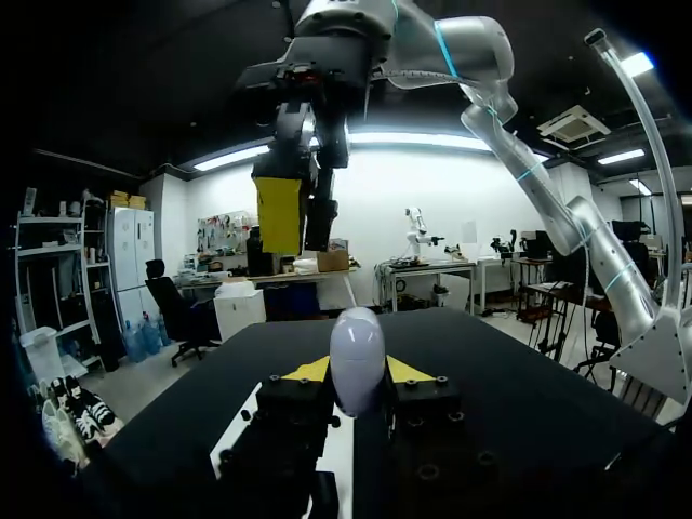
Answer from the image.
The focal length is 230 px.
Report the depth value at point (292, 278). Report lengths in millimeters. 2491 mm
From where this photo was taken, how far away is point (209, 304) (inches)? 76 in
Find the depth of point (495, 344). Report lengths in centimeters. 40 cm
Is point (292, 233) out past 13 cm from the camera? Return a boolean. false
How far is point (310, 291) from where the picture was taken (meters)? 2.81 m
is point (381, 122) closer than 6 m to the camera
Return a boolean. true
